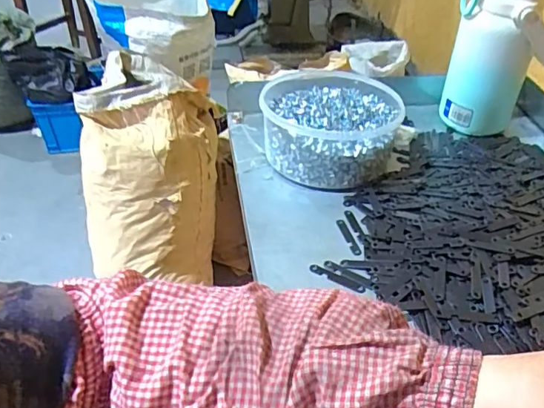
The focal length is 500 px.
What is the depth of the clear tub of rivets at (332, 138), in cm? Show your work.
Edge pixels: (260, 110), (405, 110)
True span ≈ 16.3 cm
Span in pixels = 405 − 260 = 145 px
Distance from the camera = focal length × true span / span in pixels = 500 × 16.3 / 145 = 56.2 cm
